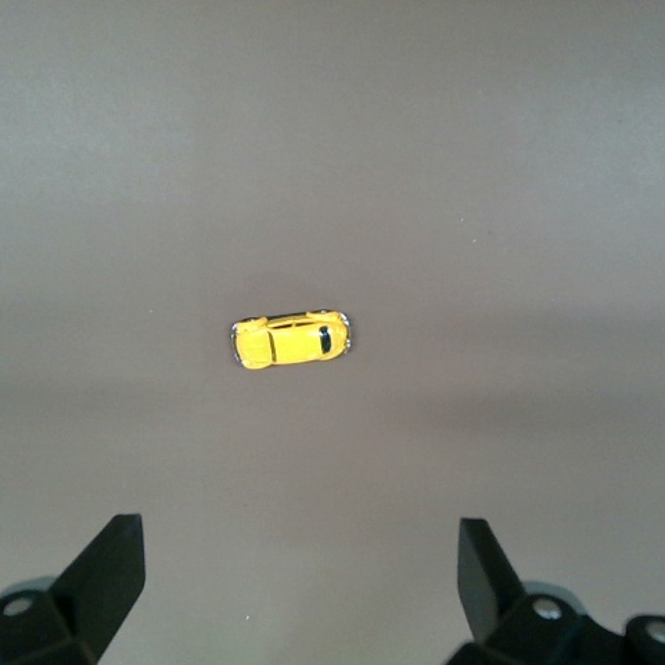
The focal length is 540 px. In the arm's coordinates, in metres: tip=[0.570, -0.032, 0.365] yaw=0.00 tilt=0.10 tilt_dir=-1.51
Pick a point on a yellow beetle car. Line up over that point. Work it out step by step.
Yellow beetle car: pixel (305, 335)
Going straight down, the gripper lands at: (323, 322)
Error right in the image ≈ -0.017 m
Error up in the image ≈ -0.011 m
Image right, in the arm's axes = (cos(yaw), sin(yaw)) = (cos(0.00), sin(0.00)) = (1.000, 0.000)
Image up, in the arm's axes = (-sin(yaw), cos(yaw)) = (0.000, 1.000)
Move = error right × image right + error up × image up = -0.017 × (1.000, 0.000) + (-0.011) × (0.000, 1.000) = (-0.017, -0.011) m
Goal = tip + move = (0.570, -0.032) + (-0.017, -0.011) = (0.553, -0.043) m
Length of the move = √((-0.017)² + (-0.011)²) = 0.02025 m
Already lined up (within 0.02 m)? 0.02025 ≥ 0.02, so no
